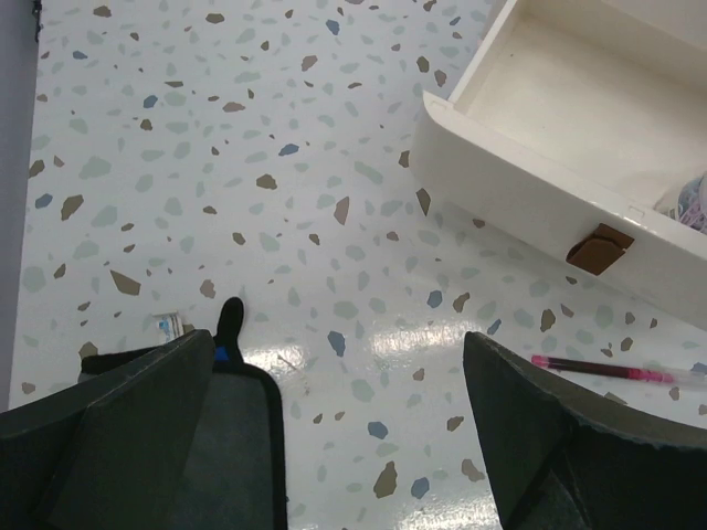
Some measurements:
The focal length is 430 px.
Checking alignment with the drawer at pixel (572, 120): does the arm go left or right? right
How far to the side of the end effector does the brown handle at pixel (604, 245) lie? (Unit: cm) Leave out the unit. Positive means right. +14.9
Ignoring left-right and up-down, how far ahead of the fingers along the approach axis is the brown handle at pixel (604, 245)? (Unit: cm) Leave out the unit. 9.2
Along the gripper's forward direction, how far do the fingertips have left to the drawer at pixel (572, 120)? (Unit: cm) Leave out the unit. 21.4
